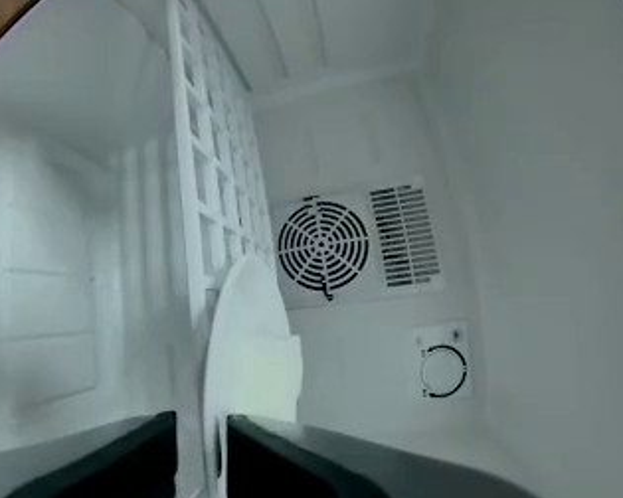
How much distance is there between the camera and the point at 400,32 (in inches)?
10.65

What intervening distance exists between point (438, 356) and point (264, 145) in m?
0.27

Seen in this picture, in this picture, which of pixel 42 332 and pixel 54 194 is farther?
pixel 54 194

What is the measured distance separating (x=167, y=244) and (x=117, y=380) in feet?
0.56

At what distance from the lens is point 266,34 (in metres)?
0.25

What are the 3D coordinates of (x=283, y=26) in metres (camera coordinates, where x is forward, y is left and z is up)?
(0.241, 0.011, 0.199)

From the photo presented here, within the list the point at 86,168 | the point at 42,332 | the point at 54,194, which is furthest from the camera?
the point at 86,168

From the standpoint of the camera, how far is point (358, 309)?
0.925ft

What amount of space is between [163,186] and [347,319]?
0.24 meters

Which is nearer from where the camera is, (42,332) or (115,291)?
(42,332)

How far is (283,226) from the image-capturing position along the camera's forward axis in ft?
0.97

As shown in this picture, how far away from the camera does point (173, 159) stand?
30.9cm

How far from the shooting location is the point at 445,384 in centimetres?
26.6

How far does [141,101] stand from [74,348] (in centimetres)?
27.7

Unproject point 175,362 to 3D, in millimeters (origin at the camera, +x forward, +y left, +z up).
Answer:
(268, 131, -118)

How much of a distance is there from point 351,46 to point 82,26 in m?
0.25

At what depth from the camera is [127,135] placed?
29.4cm

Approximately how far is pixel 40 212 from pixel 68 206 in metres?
0.04

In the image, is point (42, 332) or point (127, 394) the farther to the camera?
point (127, 394)

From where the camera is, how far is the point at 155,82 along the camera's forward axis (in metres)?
0.24

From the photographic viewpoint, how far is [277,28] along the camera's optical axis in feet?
0.80

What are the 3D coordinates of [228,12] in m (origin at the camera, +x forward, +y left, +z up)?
(0.211, 0.053, 0.200)

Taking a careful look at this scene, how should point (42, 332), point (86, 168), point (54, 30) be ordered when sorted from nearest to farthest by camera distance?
point (54, 30) → point (42, 332) → point (86, 168)
